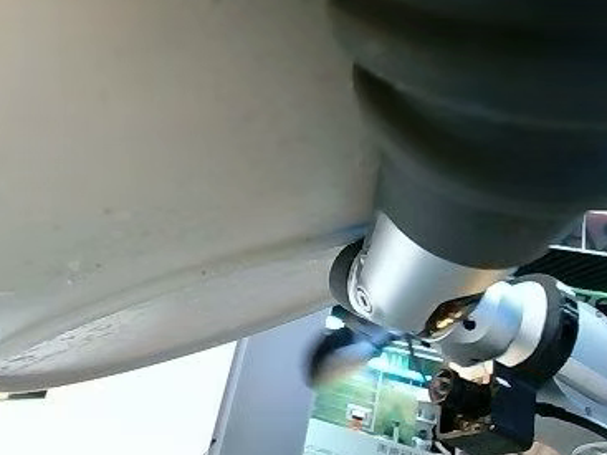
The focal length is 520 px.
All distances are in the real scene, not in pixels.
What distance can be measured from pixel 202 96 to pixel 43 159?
0.03 meters

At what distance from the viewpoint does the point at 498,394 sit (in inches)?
12.58

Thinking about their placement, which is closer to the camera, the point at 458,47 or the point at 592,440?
the point at 458,47

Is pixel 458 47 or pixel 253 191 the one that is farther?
pixel 253 191

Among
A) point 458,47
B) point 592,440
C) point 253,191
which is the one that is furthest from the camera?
point 592,440

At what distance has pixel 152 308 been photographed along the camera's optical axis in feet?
0.66

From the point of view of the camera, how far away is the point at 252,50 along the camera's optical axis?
10.2cm

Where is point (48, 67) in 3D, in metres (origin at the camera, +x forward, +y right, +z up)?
(0.084, -0.044, 0.028)

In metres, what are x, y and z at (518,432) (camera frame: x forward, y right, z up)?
(0.308, 0.116, -0.112)

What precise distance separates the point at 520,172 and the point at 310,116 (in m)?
0.04

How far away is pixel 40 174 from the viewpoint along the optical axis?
10.2 cm

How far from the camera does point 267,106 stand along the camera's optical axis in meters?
0.10

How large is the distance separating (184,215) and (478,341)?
0.864ft

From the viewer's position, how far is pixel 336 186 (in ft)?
0.32

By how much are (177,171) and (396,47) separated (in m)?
0.04

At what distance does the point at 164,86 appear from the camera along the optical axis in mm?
91

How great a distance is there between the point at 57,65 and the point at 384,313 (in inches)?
4.37

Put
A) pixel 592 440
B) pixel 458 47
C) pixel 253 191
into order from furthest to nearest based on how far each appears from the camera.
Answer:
pixel 592 440 → pixel 253 191 → pixel 458 47

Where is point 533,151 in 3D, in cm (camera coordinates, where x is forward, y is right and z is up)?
(7.2, 2.9, 1.0)

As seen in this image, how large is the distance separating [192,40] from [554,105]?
60 mm

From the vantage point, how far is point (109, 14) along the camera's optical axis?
0.271 ft

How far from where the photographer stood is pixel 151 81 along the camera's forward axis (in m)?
0.09

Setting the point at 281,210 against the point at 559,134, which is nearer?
the point at 559,134
